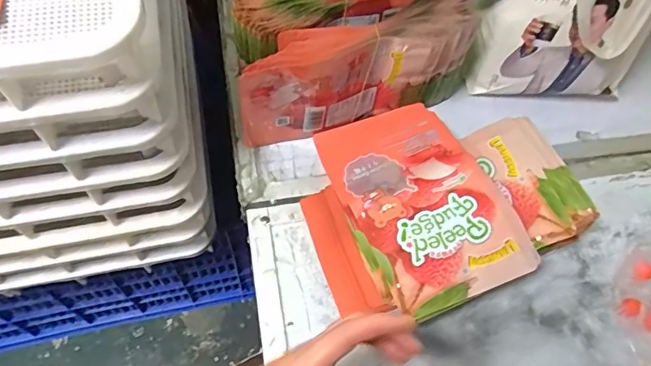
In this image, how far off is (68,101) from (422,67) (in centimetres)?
37.6

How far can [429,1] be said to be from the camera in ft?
1.858

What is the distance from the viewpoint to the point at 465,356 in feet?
1.747

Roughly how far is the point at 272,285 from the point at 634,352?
401mm

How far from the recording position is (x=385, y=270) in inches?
20.33

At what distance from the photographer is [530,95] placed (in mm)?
692

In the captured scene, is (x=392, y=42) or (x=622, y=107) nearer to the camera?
(x=392, y=42)

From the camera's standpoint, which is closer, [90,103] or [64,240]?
[90,103]

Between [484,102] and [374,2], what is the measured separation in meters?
0.230

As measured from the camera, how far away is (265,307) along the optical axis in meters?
0.539

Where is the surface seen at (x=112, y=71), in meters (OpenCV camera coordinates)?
(-0.187, -0.098, 0.435)

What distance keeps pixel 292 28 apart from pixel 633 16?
38.8 cm

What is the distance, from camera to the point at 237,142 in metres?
0.642

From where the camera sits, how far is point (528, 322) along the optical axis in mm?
549

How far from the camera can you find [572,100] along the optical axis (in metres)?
0.713

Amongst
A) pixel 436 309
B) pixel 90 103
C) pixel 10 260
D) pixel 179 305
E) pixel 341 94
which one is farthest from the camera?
pixel 179 305

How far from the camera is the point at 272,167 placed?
2.094 ft

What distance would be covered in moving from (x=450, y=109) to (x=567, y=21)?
0.185 m

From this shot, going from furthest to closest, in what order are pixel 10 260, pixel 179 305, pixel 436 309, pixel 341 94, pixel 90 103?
pixel 179 305, pixel 10 260, pixel 341 94, pixel 436 309, pixel 90 103

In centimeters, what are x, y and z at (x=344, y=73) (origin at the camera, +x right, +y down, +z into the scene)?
(2.1, -12.2, 54.8)

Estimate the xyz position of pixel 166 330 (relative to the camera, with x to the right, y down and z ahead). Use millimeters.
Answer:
(-366, 341, 1146)

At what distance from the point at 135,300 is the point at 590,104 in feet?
3.033

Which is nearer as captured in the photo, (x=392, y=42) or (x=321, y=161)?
(x=392, y=42)
